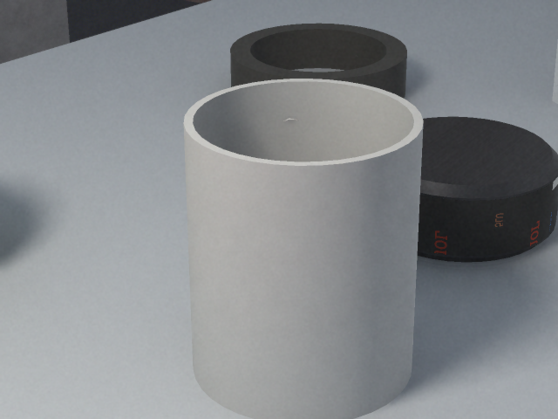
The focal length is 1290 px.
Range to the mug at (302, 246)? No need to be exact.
~401 mm
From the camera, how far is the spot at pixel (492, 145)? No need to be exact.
~558 mm
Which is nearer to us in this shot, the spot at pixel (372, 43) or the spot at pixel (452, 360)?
the spot at pixel (452, 360)
